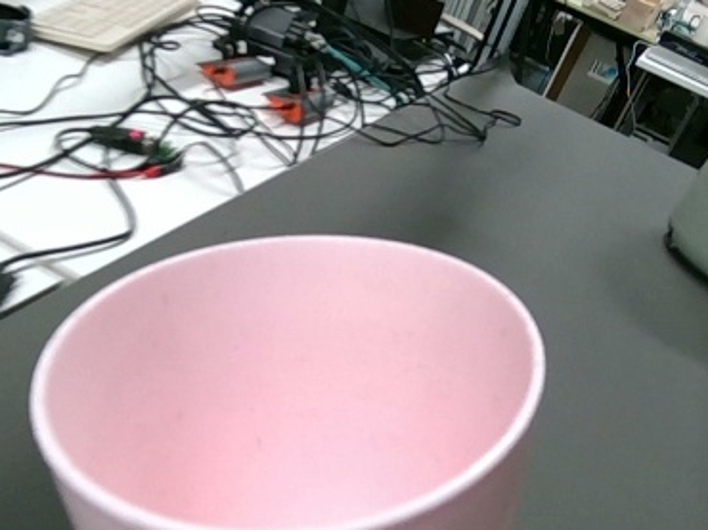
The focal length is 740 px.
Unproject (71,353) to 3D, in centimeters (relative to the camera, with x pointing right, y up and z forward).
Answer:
(-4.2, -1.3, 11.0)

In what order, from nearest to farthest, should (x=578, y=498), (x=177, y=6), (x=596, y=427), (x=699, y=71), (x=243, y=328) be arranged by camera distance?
(x=243, y=328), (x=578, y=498), (x=596, y=427), (x=177, y=6), (x=699, y=71)

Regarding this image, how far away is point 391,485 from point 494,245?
2.494 ft

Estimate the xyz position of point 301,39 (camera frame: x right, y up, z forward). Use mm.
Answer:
(-78, 336, 1153)

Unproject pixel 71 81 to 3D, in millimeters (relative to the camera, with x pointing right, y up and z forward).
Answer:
(-335, 216, 912)

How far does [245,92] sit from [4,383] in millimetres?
641

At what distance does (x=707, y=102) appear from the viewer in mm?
2384

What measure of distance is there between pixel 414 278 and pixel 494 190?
3.052 ft

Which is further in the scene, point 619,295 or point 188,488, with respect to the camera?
point 619,295

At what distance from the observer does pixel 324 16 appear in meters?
1.193

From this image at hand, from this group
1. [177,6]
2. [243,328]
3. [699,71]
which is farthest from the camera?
[699,71]

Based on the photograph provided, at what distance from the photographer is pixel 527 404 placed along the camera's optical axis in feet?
0.308

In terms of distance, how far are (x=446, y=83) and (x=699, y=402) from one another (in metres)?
0.823

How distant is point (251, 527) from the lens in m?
0.156

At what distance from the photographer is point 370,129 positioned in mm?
1077

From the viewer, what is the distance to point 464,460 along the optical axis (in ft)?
0.420

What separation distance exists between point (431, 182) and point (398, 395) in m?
0.865

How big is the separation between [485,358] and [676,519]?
545 millimetres

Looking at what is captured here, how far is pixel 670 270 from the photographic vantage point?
997 mm

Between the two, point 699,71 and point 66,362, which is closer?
point 66,362

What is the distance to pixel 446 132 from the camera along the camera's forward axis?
1.163 m

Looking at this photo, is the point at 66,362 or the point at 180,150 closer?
the point at 66,362

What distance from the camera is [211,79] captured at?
1.041m
